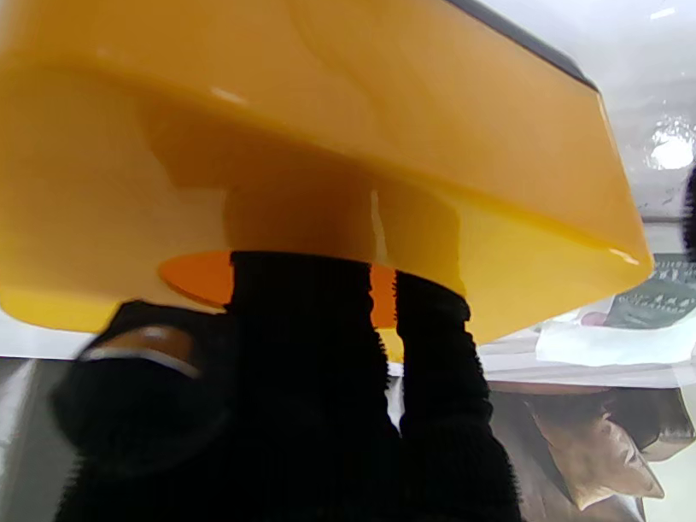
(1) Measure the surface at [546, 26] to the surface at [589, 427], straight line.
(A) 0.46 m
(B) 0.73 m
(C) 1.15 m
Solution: (B)
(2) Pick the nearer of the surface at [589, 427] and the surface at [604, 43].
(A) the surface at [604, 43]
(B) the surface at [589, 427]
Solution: (A)
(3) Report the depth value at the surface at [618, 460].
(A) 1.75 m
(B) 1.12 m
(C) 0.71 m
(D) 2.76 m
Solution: (C)
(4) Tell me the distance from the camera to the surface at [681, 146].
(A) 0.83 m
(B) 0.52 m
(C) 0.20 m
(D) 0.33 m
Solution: (C)
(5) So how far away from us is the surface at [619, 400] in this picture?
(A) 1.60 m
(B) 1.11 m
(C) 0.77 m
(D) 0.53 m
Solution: (C)
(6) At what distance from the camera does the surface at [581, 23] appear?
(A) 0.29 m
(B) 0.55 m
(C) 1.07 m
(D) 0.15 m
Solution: (D)
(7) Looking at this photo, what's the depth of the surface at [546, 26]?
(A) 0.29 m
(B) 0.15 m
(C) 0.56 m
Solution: (B)
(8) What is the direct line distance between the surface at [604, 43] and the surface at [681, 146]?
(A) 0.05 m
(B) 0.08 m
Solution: (B)
